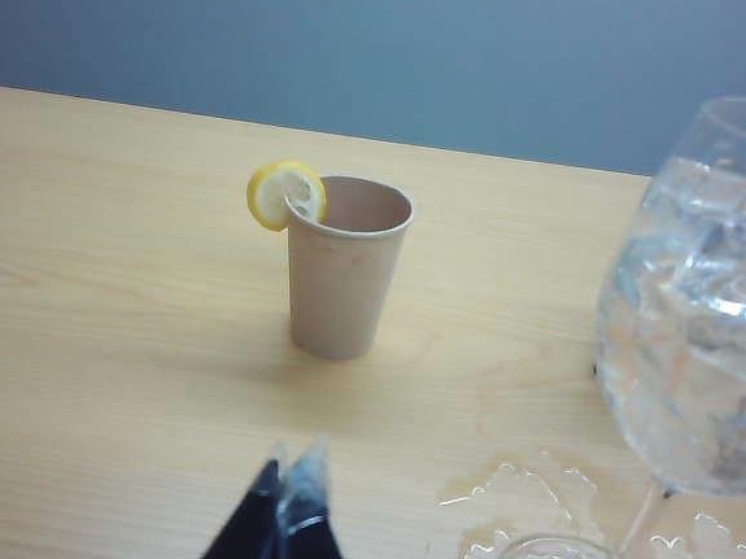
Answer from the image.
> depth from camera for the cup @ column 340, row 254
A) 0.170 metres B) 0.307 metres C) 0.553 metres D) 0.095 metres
B) 0.307 metres
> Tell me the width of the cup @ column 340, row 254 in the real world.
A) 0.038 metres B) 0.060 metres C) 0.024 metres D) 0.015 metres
B) 0.060 metres
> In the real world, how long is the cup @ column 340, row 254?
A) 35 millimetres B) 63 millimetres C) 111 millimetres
C) 111 millimetres
